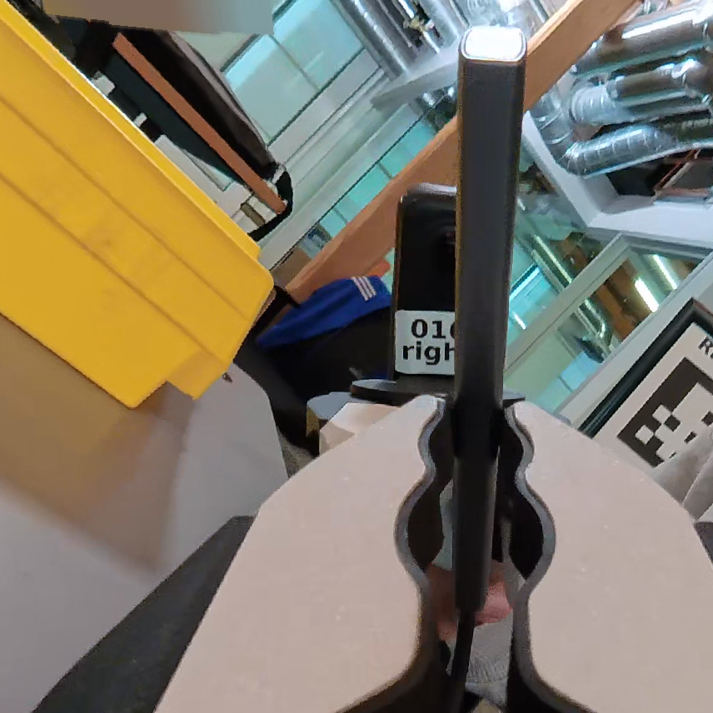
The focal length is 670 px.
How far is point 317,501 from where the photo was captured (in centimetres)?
9.8

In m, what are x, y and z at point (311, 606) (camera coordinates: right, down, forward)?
(-0.005, 0.031, 0.079)

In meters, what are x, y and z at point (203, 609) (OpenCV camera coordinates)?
(-0.017, 0.031, 0.082)

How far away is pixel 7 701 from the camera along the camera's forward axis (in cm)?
16.2

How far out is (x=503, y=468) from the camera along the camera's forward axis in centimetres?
12.0

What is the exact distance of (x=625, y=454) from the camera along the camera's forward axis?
0.87m

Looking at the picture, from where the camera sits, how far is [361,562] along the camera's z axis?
85 millimetres

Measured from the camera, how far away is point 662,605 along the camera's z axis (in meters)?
0.07

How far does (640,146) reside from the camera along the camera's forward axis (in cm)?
364.6

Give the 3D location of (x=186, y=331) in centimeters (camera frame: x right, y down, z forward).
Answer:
(-7.9, -0.7, 36.5)

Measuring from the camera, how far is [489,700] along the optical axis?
0.36 m

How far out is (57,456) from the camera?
11.05 inches
